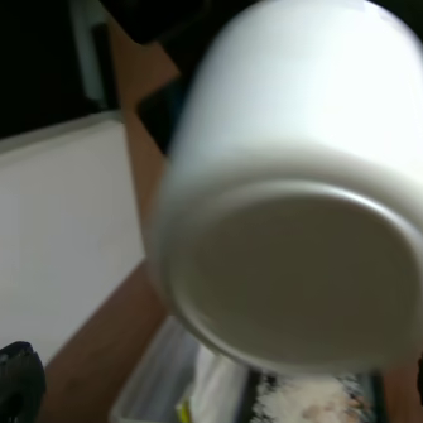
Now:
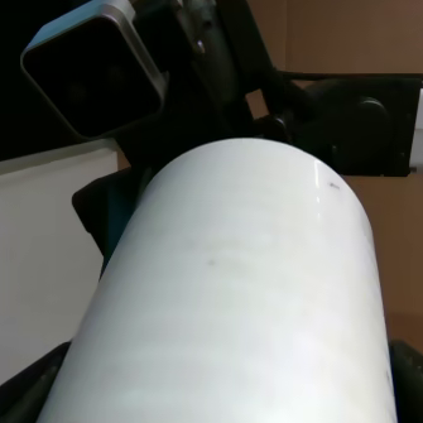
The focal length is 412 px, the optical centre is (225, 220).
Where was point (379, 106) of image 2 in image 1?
moved
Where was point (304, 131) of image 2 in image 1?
hidden
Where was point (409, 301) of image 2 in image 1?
out of view
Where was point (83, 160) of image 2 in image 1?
[93, 132]
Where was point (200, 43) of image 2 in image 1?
moved
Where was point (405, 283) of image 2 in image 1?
out of view
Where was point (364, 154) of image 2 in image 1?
moved
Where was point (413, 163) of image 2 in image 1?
moved
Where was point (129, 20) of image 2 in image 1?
moved
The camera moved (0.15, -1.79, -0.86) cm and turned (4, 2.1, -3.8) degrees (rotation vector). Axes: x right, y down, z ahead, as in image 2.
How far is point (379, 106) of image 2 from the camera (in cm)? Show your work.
In image 1: it moved, so can't triangulate
Depth ~ 23.2 cm
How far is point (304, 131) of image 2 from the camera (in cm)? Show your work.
In image 1: hidden, so can't triangulate
Depth ~ 23.5 cm
